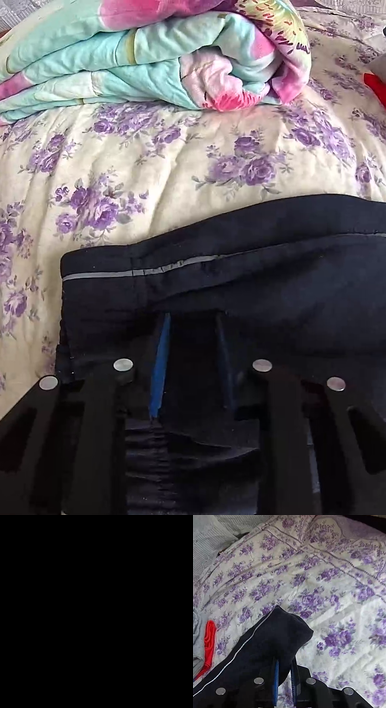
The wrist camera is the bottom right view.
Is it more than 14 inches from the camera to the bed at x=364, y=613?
No.
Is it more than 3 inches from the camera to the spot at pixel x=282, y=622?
Yes.
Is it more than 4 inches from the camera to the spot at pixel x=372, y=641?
Yes.
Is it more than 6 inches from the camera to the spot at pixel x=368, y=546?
Yes.
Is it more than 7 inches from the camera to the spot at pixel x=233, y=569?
Yes.
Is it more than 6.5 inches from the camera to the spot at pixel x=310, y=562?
Yes.
